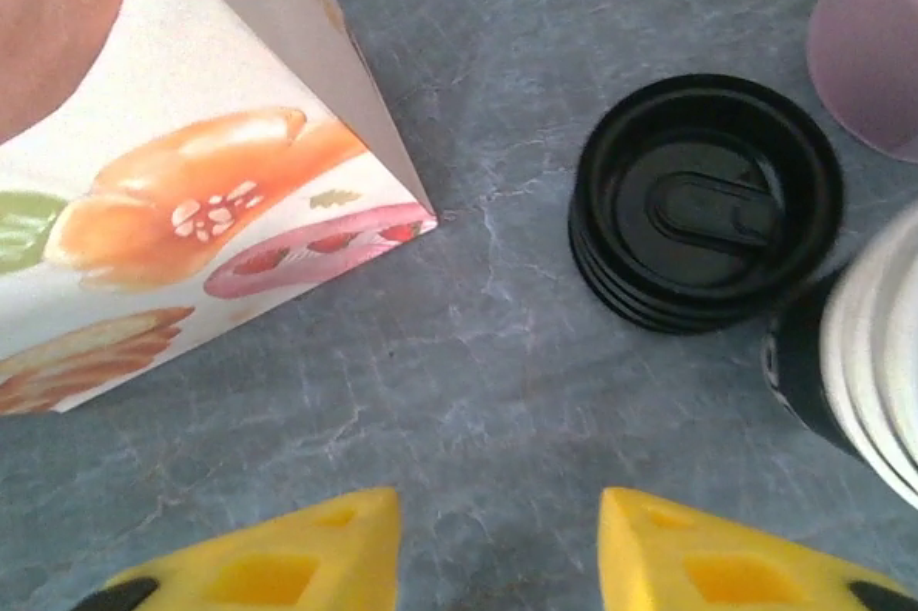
If things can only be pushed rightward in the camera's view, which of the black lid or the pink cup should be pushed to widen the gap between them?
[A] the pink cup
[B] the black lid
A
Going to the black lid after the pink cup, would the gripper head left or right?
[A] left
[B] right
A
